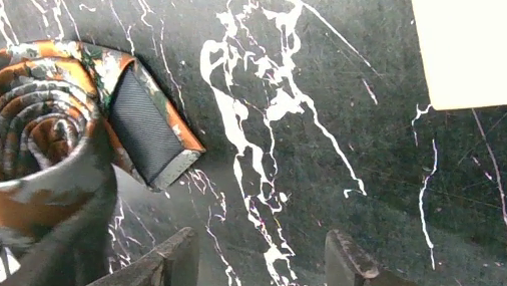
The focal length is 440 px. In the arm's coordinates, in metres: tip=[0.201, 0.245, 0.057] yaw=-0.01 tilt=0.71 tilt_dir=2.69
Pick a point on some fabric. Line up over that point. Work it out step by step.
Fabric: at (26, 136)
Going straight down, the gripper lands at: (328, 182)
Error right in the picture ≈ -0.145 m
Error up in the picture ≈ -0.002 m
Picture right, in the arm's axes = (cos(yaw), sin(yaw)) = (cos(-0.01), sin(-0.01)) = (1.000, -0.010)
Picture up, in the arm's axes = (-sin(yaw), cos(yaw)) = (0.010, 1.000)
Move = error right × picture right + error up × picture up = -0.145 × (1.000, -0.010) + (-0.002) × (0.010, 1.000) = (-0.145, -0.001) m
Target = tip + move = (0.201, 0.245) + (-0.145, -0.001) = (0.056, 0.244) m
Length of the move = √((-0.145)² + (-0.001)²) = 0.145 m
Lined up before the move (within 0.02 m)? 0.145 ≥ 0.02, so no
